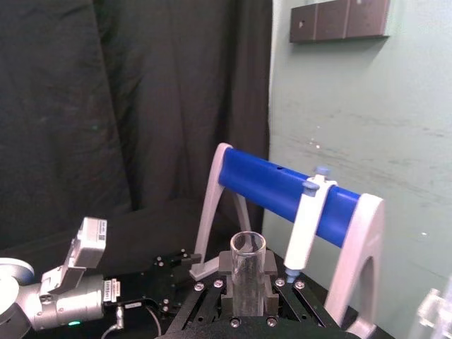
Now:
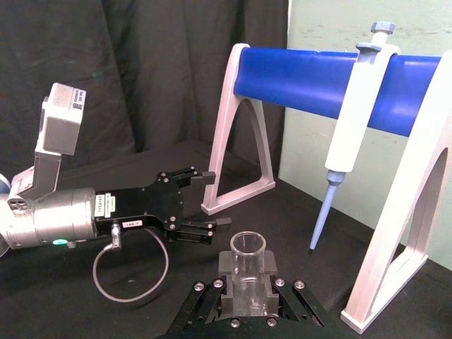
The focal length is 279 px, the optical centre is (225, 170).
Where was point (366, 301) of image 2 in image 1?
out of view
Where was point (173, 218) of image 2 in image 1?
[166, 301]
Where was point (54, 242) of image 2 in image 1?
[69, 324]
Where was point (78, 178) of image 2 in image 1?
hidden
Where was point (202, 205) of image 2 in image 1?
[190, 271]
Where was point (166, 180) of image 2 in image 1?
[161, 264]
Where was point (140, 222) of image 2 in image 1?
[139, 304]
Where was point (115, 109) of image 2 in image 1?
[115, 174]
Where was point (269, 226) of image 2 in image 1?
hidden
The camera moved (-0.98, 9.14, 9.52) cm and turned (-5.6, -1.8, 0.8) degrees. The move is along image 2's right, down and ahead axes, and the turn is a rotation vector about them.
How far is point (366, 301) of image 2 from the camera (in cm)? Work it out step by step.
Match in image 1: out of view, so can't triangulate
Estimated depth ≈ 28.9 cm
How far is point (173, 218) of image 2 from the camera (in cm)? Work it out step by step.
Match in image 1: (166, 301)
Lens distortion: small
Corrected for the turn = (166, 301) rotated by (5.6, 1.8, -0.8) degrees = (179, 269)
Disparity in y = 269 − 218 = 51 px
Pixels from centre = 269 − 170 = 99 px
Depth = (focal length × move down − pixels from centre × move ahead) ÷ disparity = (279 × 9.14 − 99 × 9.52) ÷ 51 = (2550.06 − 942.48) ÷ 51 = 1607.58 ÷ 51 = 31.5 cm
